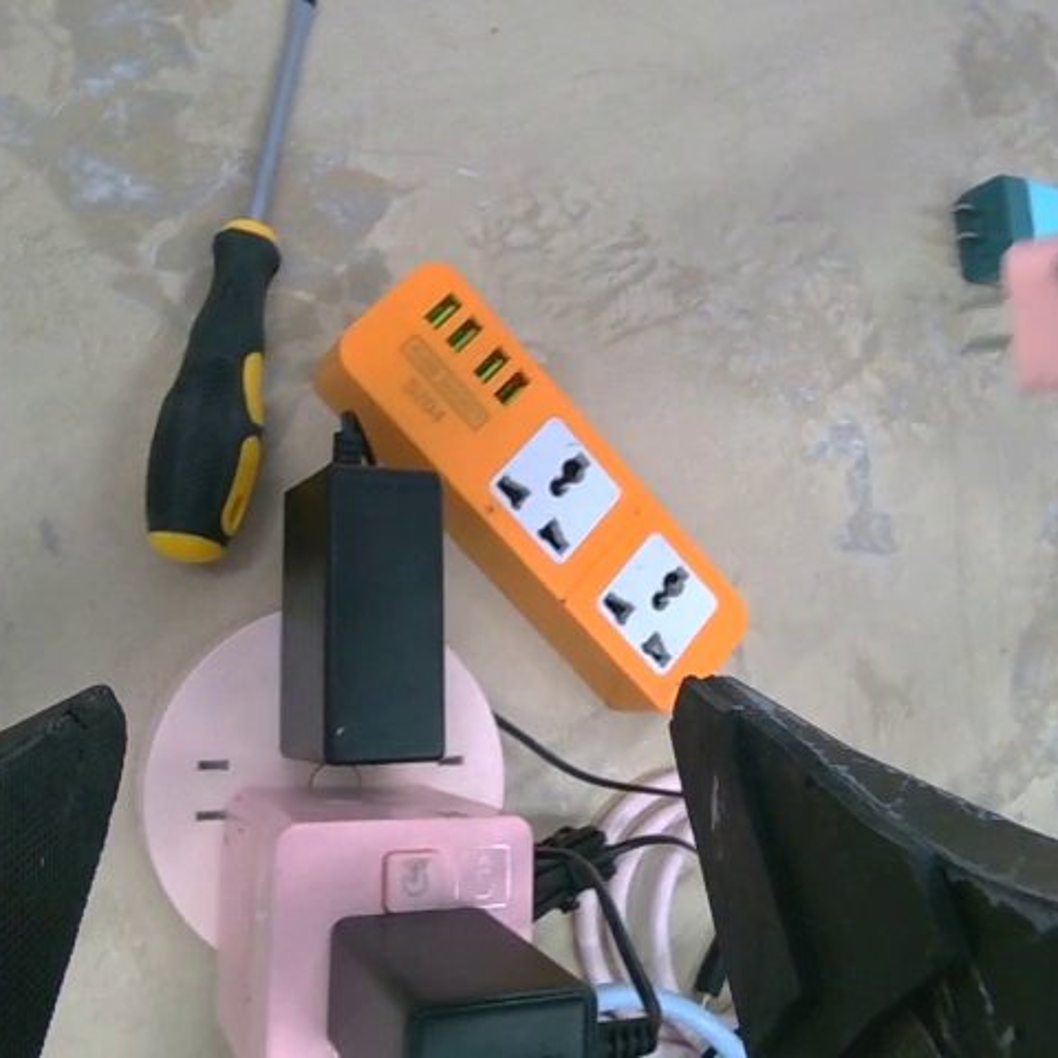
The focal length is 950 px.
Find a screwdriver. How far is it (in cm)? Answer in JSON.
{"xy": [206, 441], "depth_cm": 25.4}
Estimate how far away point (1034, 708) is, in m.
0.403
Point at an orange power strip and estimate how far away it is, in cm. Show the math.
Position in the image: (563, 527)
Edges: (470, 557), (599, 437)
Apparent span = √((599 - 470)² + (557 - 437)²) = 176 px
Real span ≈ 5.5 cm
Depth = focal length × real span / apparent span = 950 × 5.5 / 176 = 29.7 cm
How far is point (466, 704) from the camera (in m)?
0.274
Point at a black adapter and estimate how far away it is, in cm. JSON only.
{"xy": [362, 538], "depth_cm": 22.2}
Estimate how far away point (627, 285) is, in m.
0.350
